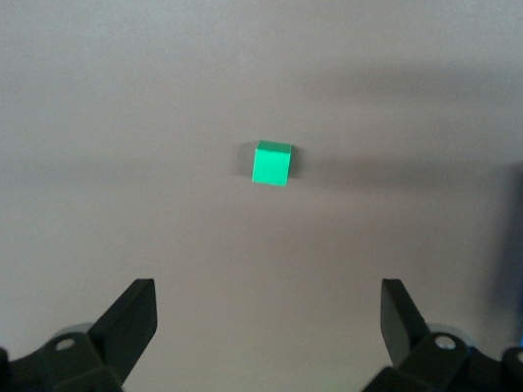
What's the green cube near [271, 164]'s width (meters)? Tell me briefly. From the image, the width of the green cube near [271, 164] is estimated at 0.035 meters.
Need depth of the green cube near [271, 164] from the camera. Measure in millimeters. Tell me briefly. Along the camera's viewing axis, the green cube near [271, 164] is 380 millimeters out.
